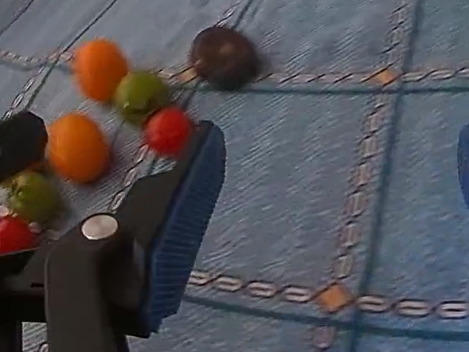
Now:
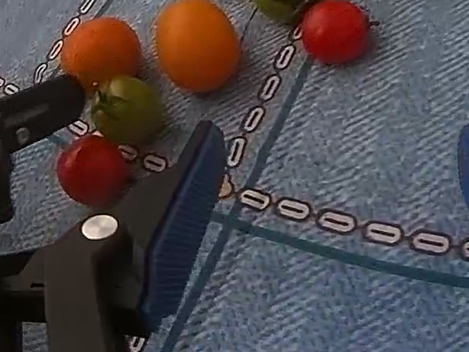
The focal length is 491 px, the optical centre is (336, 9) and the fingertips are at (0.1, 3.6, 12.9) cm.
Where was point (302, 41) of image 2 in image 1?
[149, 141]
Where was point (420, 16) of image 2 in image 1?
[239, 116]
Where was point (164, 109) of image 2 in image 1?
[59, 196]
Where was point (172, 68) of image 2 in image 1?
[62, 165]
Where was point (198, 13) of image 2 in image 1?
[76, 125]
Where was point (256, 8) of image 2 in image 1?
[123, 117]
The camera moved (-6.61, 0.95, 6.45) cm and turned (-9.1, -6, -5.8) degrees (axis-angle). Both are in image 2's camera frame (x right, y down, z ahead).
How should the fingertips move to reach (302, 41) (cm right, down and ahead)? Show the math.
Same point in image 1: (149, 141)
Lens distortion: too large to triangulate
Estimated depth ≈ 20.0 cm
Right of the camera = (x - centre x) * depth / focal length = (302 - 336) * 20.0 / 491 = -1.4 cm
Down from the camera = (y - centre y) * depth / focal length = (41 - 9) * 20.0 / 491 = 1.3 cm
From the fingertips = (right, down, depth) - fingertips = (-1.4, 1.3, 20.0) - (0.1, 3.6, 12.9) = (-1.5, -2.3, 7.1) cm
Between the fingers? no
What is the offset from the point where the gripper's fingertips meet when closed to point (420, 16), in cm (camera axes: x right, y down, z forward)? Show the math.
Same point in image 1: (239, 116)
Lens distortion: small
With the camera's turn undone = (239, 116) rotated by (9.1, 6, 5.8) degrees = (287, 28)
Shift in x = 287 - 420 = -133 px
Pixels from centre = 287 - 336 = -49 px
Depth = (focal length * move right - pixels from centre * move ahead) / shift = (491 * (-6.61) - (-49) * 6.45) / (-133) = (-3245.51 - (-316.05)) / (-133) = -2929.46 / (-133) = 22.0 cm
Right of the camera = (x - centre x) * depth / focal length = (420 - 336) * 22.0 / 491 = 3.8 cm
Down from the camera = (y - centre y) * depth / focal length = (16 - 9) * 22.0 / 491 = 0.3 cm
From the fingertips = (right, down, depth) - fingertips = (3.8, 0.3, 22.0) - (0.1, 3.6, 12.9) = (3.7, -3.3, 9.1) cm
Between the fingers? no
